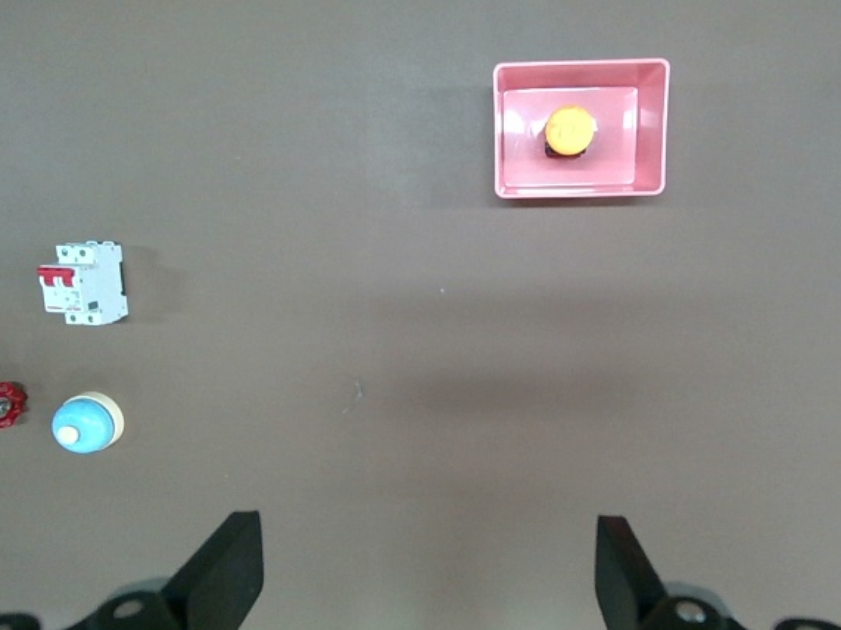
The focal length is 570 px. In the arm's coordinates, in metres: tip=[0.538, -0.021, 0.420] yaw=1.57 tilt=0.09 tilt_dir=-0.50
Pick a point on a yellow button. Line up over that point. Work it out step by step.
Yellow button: pixel (572, 125)
Spot straight below the gripper: (474, 302)
Error right in the picture ~ 0.082 m
Error up in the picture ~ 0.158 m
Picture right, in the arm's axes = (cos(yaw), sin(yaw)) = (cos(1.57), sin(1.57)) = (0.001, 1.000)
Picture up, in the arm's axes = (-sin(yaw), cos(yaw)) = (-1.000, 0.001)
Move = error right * picture right + error up * picture up = 0.082 * (0.001, 1.000) + 0.158 * (-1.000, 0.001) = (-0.158, 0.082) m
Target = tip + move = (0.538, -0.021) + (-0.158, 0.082) = (0.380, 0.061) m
Length of the move = sqrt((-0.158)**2 + 0.082**2) = 0.178 m
Lined up before the move (within 0.02 m)? 0.178 >= 0.02, so no
